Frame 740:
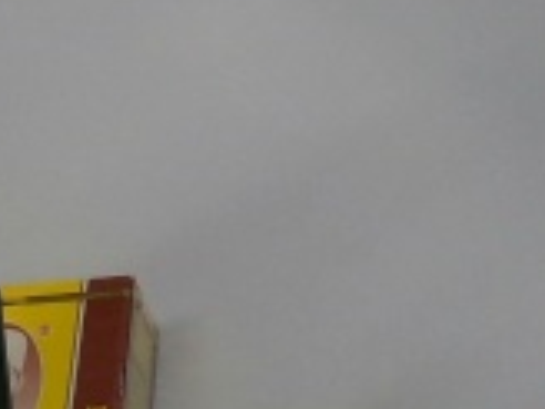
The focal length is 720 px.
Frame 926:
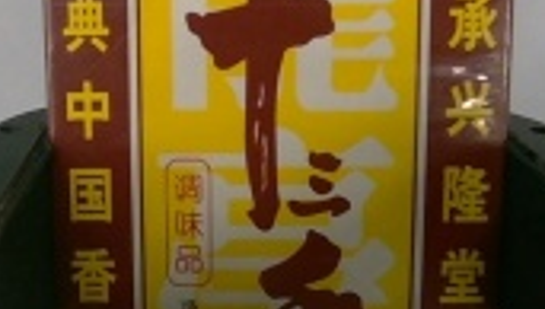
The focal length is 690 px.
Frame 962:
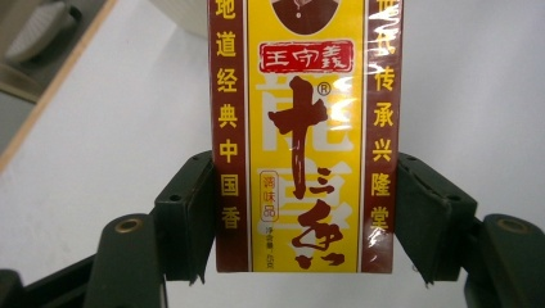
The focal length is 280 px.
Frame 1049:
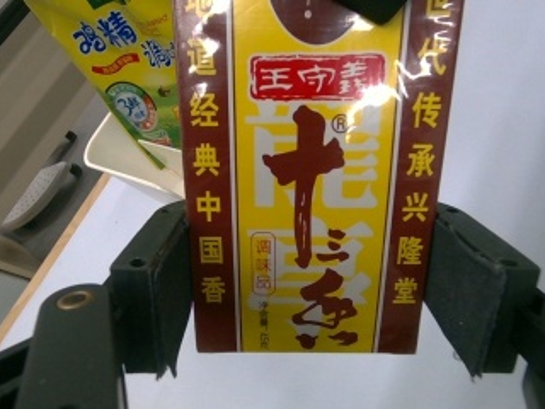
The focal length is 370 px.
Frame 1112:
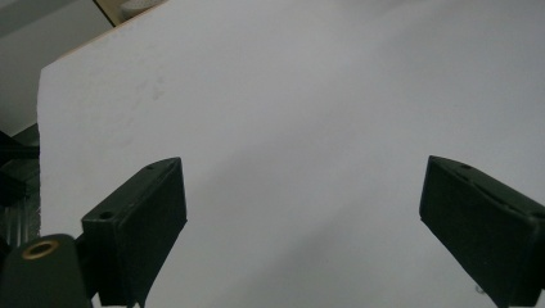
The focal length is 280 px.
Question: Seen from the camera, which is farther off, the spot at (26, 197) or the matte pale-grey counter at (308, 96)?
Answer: the spot at (26, 197)

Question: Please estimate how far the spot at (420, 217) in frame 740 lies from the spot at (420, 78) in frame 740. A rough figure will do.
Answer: 53 mm

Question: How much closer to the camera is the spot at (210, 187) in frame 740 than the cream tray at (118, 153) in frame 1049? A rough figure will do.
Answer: 105 mm

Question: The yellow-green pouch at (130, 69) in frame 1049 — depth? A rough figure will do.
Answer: 255 mm

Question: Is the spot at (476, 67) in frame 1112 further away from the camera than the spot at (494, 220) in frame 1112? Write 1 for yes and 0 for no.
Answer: 1

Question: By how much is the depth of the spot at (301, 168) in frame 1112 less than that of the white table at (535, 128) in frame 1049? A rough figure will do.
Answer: 43 mm

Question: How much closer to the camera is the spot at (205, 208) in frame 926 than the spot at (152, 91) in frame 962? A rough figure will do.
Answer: 202 mm

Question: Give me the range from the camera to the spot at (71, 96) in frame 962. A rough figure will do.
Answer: 328 mm

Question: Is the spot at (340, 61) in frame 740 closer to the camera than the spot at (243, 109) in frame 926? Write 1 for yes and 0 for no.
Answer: 0

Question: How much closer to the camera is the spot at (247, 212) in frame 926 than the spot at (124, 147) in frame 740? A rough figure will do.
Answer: 138 mm

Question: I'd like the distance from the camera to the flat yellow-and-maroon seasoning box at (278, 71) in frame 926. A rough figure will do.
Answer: 78 mm

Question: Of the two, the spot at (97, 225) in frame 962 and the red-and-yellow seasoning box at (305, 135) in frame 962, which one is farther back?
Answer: the spot at (97, 225) in frame 962

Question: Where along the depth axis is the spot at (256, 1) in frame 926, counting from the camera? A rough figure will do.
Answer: 77 mm

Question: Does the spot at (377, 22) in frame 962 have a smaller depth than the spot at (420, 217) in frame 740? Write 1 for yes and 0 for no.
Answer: 1

